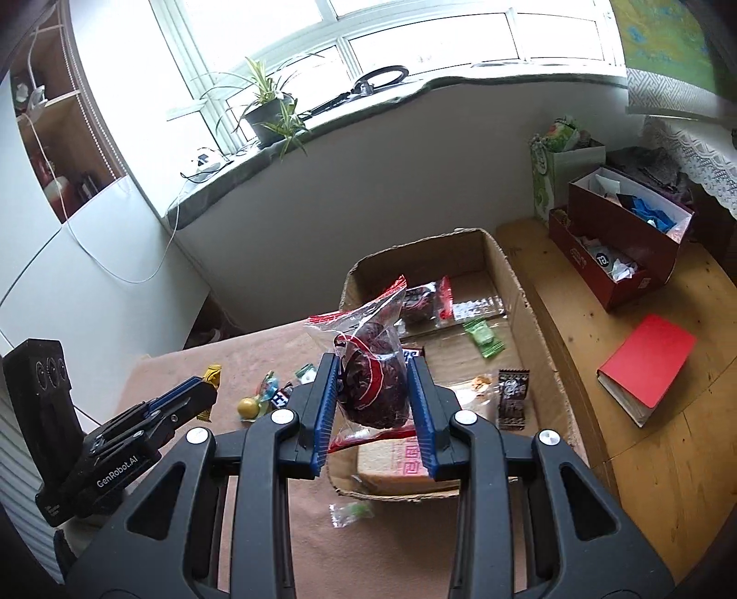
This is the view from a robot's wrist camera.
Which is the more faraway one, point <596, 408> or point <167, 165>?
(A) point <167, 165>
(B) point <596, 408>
A
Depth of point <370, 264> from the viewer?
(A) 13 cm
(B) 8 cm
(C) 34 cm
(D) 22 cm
C
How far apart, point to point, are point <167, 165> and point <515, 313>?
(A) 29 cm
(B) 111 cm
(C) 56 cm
B
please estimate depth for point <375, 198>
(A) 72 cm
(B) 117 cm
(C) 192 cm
A
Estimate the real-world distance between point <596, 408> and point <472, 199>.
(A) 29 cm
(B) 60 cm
B
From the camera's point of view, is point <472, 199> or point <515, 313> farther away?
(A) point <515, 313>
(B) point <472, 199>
B
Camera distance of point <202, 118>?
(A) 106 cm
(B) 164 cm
A
